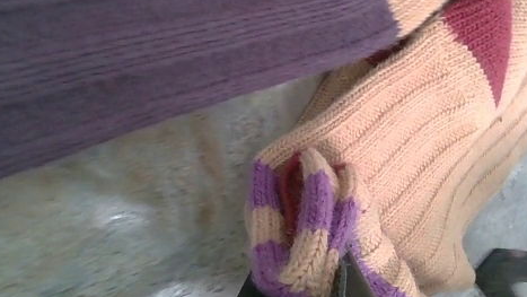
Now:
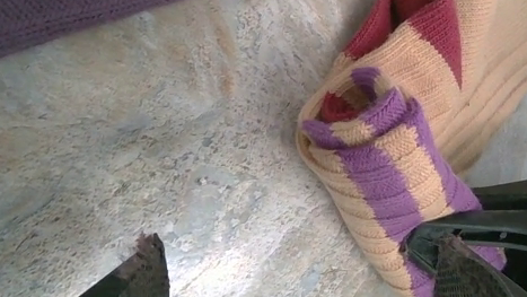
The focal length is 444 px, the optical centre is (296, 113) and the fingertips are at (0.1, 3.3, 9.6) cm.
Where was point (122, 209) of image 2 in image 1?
out of view
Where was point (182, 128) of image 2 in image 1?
[136, 278]
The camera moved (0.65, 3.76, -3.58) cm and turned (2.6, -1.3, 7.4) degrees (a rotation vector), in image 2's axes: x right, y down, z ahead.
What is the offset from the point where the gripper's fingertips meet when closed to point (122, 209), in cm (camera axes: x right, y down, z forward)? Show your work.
Same point in image 1: out of view, so can't triangulate
Depth by eye ≈ 11.6 cm
Right of the camera = (x − centre x) × depth / focal length = (122 − 296) × 11.6 / 444 = -4.5 cm
Down from the camera = (y − centre y) × depth / focal length = (209 − 113) × 11.6 / 444 = 2.5 cm
Offset = (right, down, depth) − fingertips = (-4.5, 2.5, 11.6) − (0.1, 3.3, 9.6) = (-4.6, -0.8, 2.0) cm
Would closing now pinch that exact spot? no
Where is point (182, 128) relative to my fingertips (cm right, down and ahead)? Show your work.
Same point in image 1: (136, 278)
Lens distortion: small
Corrected for the turn = (136, 278) rotated by (-2.6, 1.3, -7.4) degrees = (168, 319)
Parallax in y = 319 − 128 = 191 px
Pixels from centre = 319 − 113 = 206 px
Depth = (focal length × move down − pixels from centre × move ahead) / parallax = (444 × 3.76 − 206 × (-3.58)) / 191 = (1669.44 − (-737.48)) / 191 = 2406.92 / 191 = 12.6 cm
Right of the camera = (x − centre x) × depth / focal length = (182 − 296) × 12.6 / 444 = -3.2 cm
Down from the camera = (y − centre y) × depth / focal length = (128 − 113) × 12.6 / 444 = 0.4 cm
Offset = (right, down, depth) − fingertips = (-3.2, 0.4, 12.6) − (0.1, 3.3, 9.6) = (-3.3, -2.9, 3.0) cm
Would closing now pinch that exact spot? no
